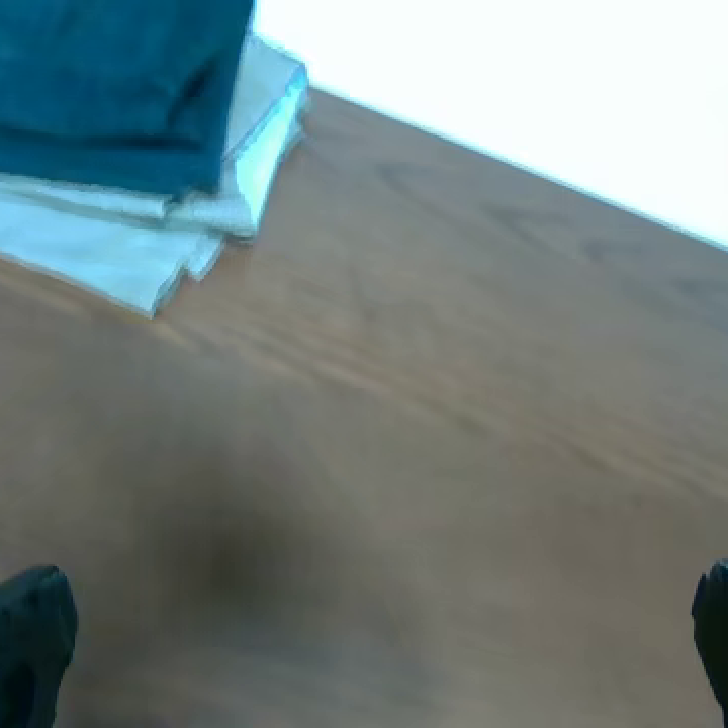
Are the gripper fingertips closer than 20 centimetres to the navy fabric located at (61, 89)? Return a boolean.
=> false
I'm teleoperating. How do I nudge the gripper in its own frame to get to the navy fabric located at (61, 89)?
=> 20.1 centimetres to the left, then 4.8 centimetres up, then 36.5 centimetres forward
